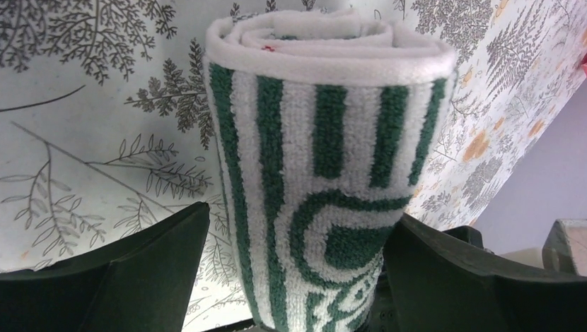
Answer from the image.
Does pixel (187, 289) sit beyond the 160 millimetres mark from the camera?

no

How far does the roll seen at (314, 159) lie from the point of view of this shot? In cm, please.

about 8.6 centimetres

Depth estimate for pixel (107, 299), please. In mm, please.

about 71 millimetres

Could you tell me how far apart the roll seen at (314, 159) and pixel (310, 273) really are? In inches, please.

about 2.1 inches

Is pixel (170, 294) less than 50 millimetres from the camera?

no

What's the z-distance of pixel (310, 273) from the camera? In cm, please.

about 11.8 centimetres

